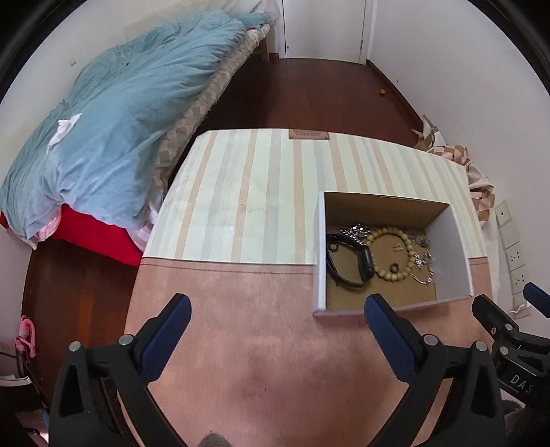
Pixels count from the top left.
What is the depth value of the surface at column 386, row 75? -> 128.3cm.
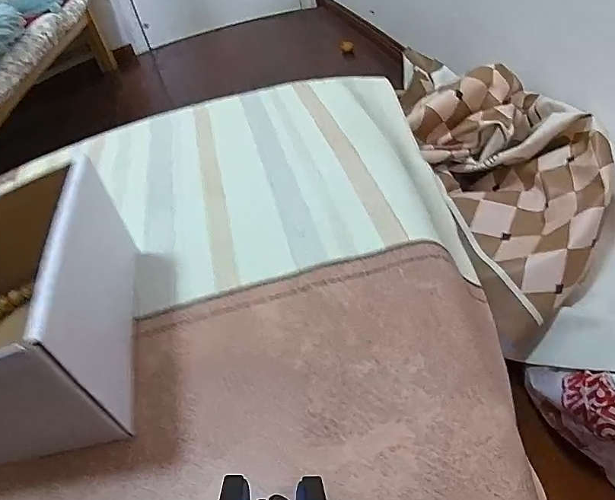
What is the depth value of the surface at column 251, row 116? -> 35.8cm.
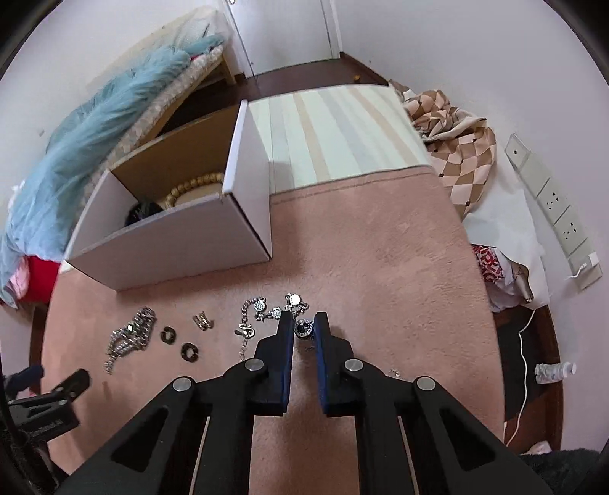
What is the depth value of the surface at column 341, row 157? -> 21.3cm.
